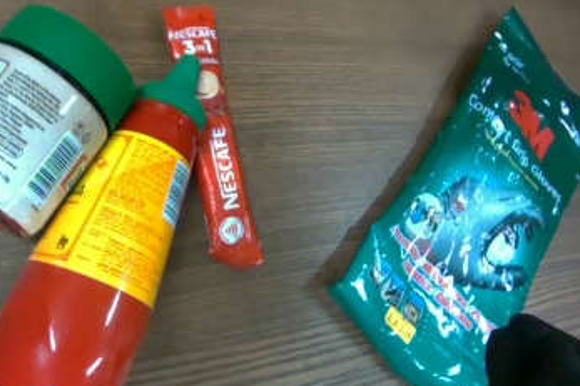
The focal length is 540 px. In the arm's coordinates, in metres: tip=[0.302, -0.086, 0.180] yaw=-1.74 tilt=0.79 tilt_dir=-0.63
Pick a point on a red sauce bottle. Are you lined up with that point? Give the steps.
Red sauce bottle: pixel (72, 323)
Going straight down, the gripper lands at: (103, 308)
Error right in the image ≈ -0.011 m
Error up in the image ≈ -0.006 m
Image right, in the arm's axes = (cos(yaw), sin(yaw)) = (cos(-1.74), sin(-1.74)) = (-0.168, -0.986)
Image up, in the arm's axes = (-sin(yaw), cos(yaw)) = (0.986, -0.168)
Move = error right · image right + error up · image up = -0.011 · (-0.168, -0.986) + (-0.006) · (0.986, -0.168) = (-0.004, 0.012) m
Target = tip + move = (0.302, -0.086) + (-0.004, 0.012) = (0.298, -0.074) m
Distance to move = √((-0.004)² + 0.012²) = 0.013 m
Lined up (within 0.02 m)? 0.013 < 0.02, so yes
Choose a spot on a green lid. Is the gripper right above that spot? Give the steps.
Green lid: pixel (39, 30)
Going straight down, the gripper lands at: (103, 308)
Error right in the image ≈ -0.034 m
Error up in the image ≈ 0.111 m
Image right, in the arm's axes = (cos(yaw), sin(yaw)) = (cos(-1.74), sin(-1.74)) = (-0.168, -0.986)
Image up, in the arm's axes = (-sin(yaw), cos(yaw)) = (0.986, -0.168)
Move = error right · image right + error up · image up = -0.034 · (-0.168, -0.986) + 0.111 · (0.986, -0.168) = (0.115, 0.015) m
Target = tip + move = (0.302, -0.086) + (0.115, 0.015) = (0.417, -0.071) m
Distance to move = √(0.115² + 0.015²) = 0.116 m
Lined up (within 0.02 m)? 0.116 ≥ 0.02, so no
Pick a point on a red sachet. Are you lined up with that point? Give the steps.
Red sachet: pixel (188, 19)
Going straight down, the gripper lands at: (103, 308)
Error right in the image ≈ 0.047 m
Error up in the image ≈ 0.159 m
Image right, in the arm's axes = (cos(yaw), sin(yaw)) = (cos(-1.74), sin(-1.74)) = (-0.168, -0.986)
Image up, in the arm's axes = (-sin(yaw), cos(yaw)) = (0.986, -0.168)
Move = error right · image right + error up · image up = 0.047 · (-0.168, -0.986) + 0.159 · (0.986, -0.168) = (0.149, -0.073) m
Target = tip + move = (0.302, -0.086) + (0.149, -0.073) = (0.451, -0.159) m
Distance to move = √(0.149² + (-0.073)²) = 0.166 m
Lined up (within 0.02 m)? 0.166 ≥ 0.02, so no
